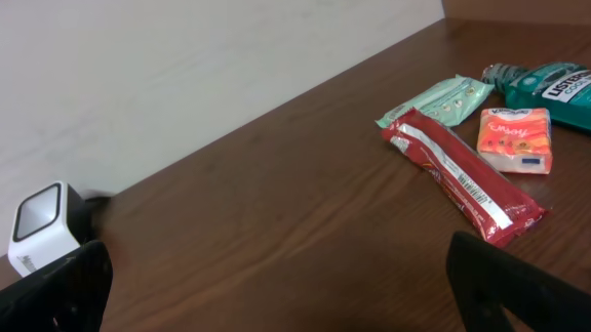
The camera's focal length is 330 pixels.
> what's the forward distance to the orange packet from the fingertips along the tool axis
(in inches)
7.8
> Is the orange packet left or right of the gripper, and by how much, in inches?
right: 8.4
